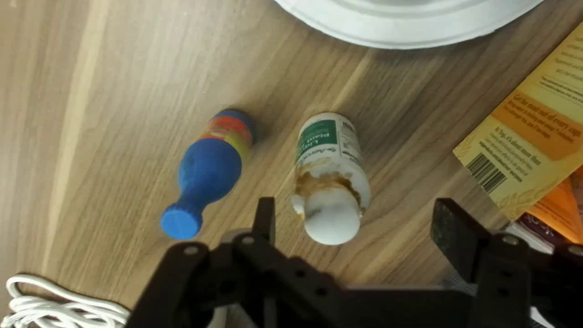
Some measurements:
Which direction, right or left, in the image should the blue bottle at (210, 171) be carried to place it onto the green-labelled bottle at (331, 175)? right
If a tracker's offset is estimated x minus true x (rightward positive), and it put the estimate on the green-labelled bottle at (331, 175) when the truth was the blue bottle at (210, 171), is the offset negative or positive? positive
